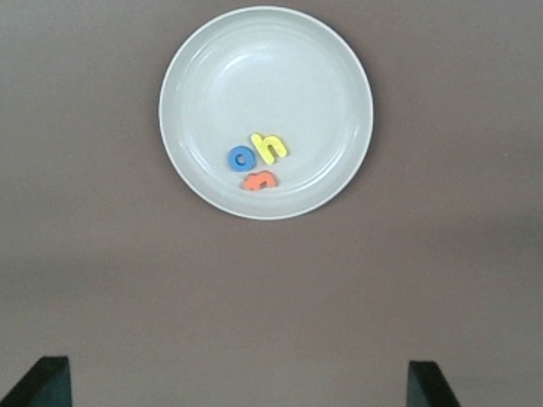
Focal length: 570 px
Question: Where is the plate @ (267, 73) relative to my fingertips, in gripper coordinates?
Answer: right: 1 millimetre, up: 102 millimetres, forward: 390 millimetres

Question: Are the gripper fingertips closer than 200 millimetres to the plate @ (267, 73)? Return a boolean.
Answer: false

